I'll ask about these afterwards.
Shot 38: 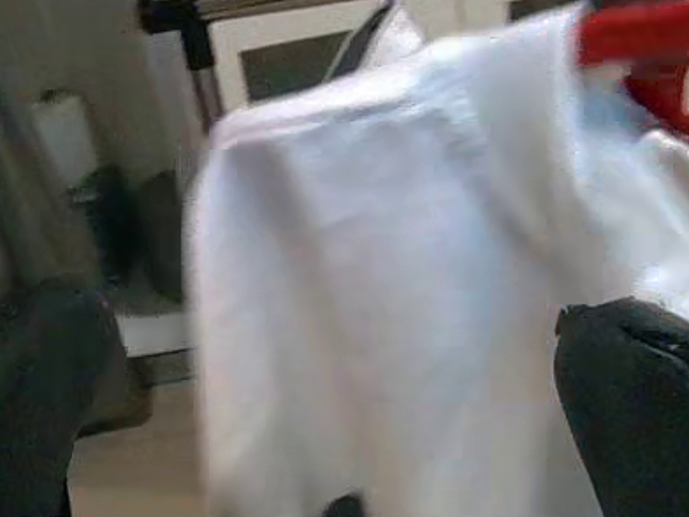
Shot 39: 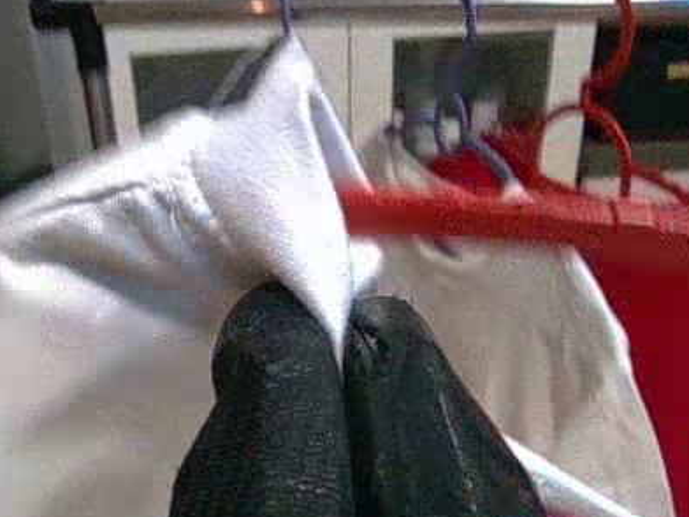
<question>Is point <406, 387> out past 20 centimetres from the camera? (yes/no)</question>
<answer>no</answer>
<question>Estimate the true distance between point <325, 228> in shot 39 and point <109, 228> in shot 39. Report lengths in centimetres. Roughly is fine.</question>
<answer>Roughly 3 centimetres in a straight line.</answer>
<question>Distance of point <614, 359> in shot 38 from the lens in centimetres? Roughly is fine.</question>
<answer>That's 9 centimetres.</answer>
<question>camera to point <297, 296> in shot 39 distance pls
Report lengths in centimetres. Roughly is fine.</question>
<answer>Point <297, 296> in shot 39 sits about 8 centimetres away.</answer>
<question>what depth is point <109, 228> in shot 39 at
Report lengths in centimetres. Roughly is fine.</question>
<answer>That's 10 centimetres.</answer>
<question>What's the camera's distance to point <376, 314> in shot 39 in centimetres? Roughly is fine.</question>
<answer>Roughly 8 centimetres.</answer>
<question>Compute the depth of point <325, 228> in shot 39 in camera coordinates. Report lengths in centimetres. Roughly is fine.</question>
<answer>Approximately 9 centimetres.</answer>
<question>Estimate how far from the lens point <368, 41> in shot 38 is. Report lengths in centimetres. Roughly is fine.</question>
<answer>That's 44 centimetres.</answer>
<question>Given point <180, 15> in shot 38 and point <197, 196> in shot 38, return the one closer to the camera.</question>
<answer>Closer: point <197, 196> in shot 38</answer>
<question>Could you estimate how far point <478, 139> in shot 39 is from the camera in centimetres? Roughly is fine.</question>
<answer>Depth: 45 centimetres.</answer>
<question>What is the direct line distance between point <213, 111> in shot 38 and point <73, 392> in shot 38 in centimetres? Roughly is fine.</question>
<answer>Around 48 centimetres, point to point.</answer>
